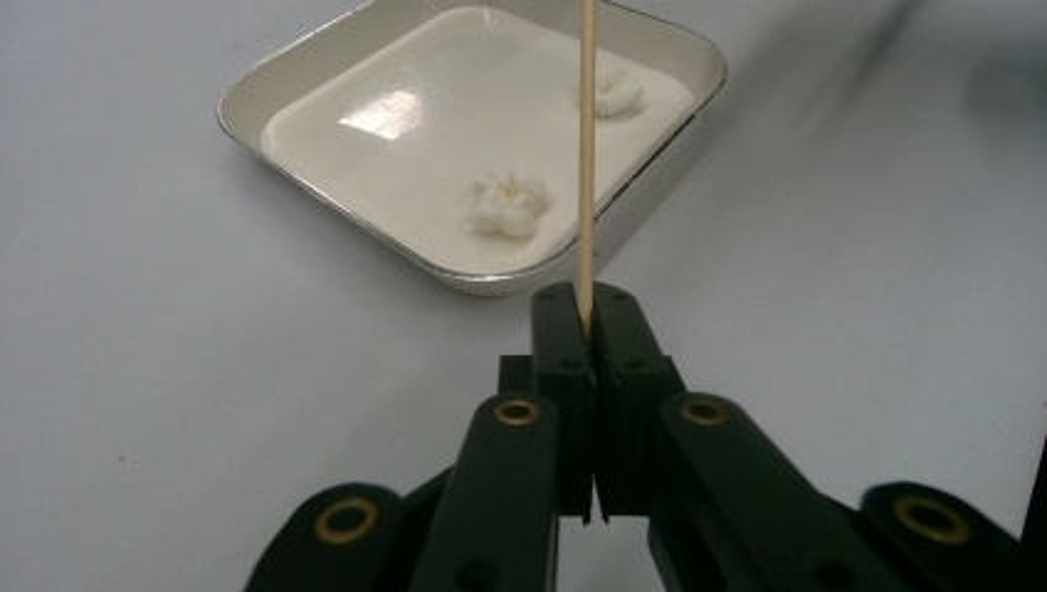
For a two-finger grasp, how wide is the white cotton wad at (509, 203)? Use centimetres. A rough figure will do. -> ~2 cm
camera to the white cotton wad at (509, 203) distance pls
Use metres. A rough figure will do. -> ~0.17 m
